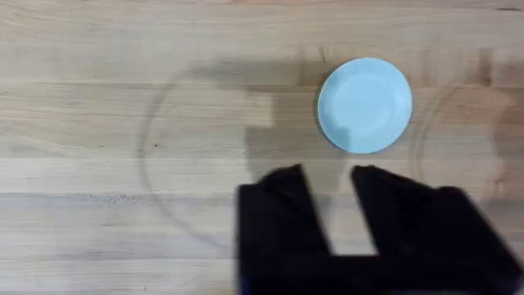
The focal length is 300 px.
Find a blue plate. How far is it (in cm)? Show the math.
Location: (365, 104)
Edges: (316, 105), (412, 105)
Size in pixels = 412 − 316 = 96 px
True size ≈ 11.6 cm
Depth = focal length × true size / size in pixels = 300 × 11.6 / 96 = 36.2 cm
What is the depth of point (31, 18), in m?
0.346
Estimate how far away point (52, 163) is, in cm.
37.5
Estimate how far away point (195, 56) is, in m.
0.356
